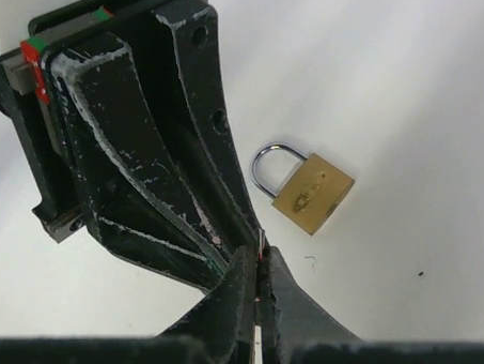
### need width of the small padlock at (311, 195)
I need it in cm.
around 6.5 cm

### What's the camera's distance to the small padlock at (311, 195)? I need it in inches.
around 17.5 in

